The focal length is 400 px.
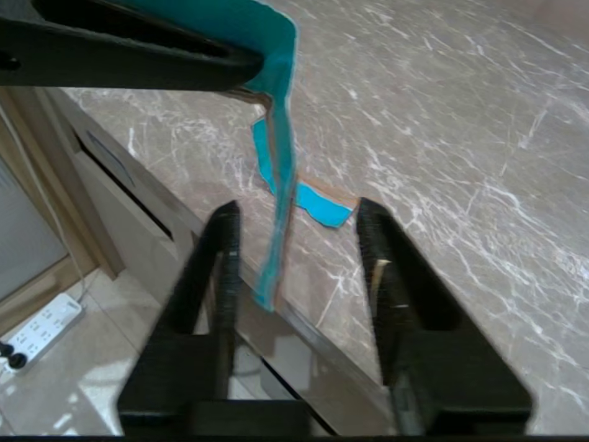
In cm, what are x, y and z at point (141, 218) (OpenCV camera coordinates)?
(-26.3, -0.4, 67.5)

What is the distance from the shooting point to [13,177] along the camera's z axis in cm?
81.4

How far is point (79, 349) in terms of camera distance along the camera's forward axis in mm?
1046

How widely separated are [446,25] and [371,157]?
10.50 inches

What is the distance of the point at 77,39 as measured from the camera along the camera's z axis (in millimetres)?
92

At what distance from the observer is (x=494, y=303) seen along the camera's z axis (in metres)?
0.32

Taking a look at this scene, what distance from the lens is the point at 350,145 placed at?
1.271 ft

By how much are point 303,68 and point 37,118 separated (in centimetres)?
51.8

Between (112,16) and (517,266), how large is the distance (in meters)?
0.34

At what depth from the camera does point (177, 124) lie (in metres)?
0.37

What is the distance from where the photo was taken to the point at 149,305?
3.733 ft

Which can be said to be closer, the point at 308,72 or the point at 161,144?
the point at 161,144

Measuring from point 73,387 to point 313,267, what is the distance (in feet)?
3.23

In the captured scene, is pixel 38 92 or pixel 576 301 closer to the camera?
pixel 576 301

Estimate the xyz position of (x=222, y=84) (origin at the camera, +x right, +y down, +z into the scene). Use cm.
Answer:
(-2.0, -3.9, 11.2)

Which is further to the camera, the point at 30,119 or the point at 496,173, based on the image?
the point at 30,119

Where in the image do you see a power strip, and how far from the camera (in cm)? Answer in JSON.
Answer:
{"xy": [43, 330], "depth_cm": 103.6}

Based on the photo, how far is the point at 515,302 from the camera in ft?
1.04
